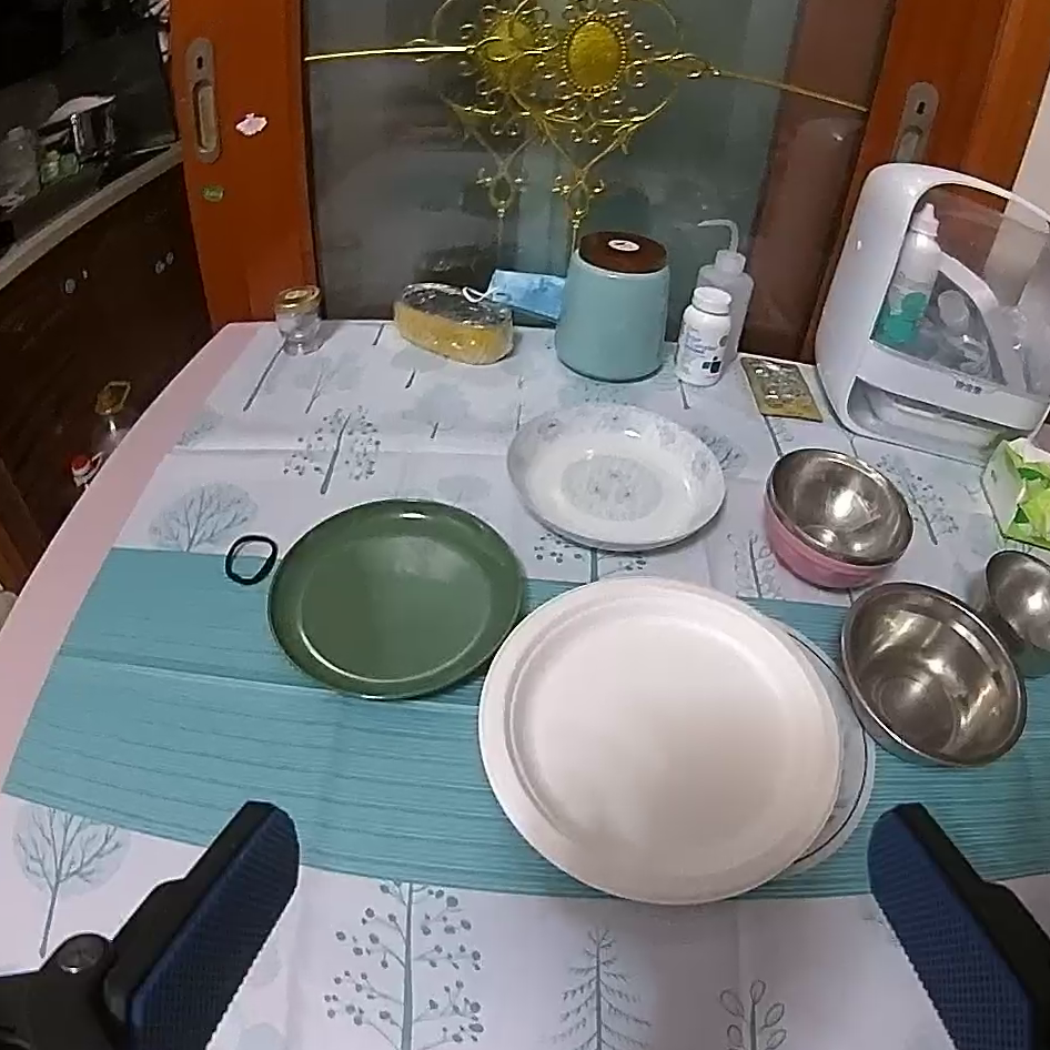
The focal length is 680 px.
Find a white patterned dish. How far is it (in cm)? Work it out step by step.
Position in the image: (613, 475)
Opposite edges: (510, 478), (724, 478)
Apparent span = 724 - 510 = 214 px
Real span ≈ 17.6 cm
Depth = focal length × real span / apparent span = 680 × 17.6 / 214 = 55.9 cm
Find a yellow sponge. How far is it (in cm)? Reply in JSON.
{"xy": [458, 321], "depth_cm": 64.5}
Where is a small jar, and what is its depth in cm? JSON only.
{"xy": [298, 314], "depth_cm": 63.8}
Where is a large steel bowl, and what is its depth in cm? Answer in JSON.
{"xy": [934, 672], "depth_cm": 46.2}
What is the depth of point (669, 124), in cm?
57.3
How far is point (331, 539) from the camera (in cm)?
47.6
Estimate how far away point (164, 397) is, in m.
0.608
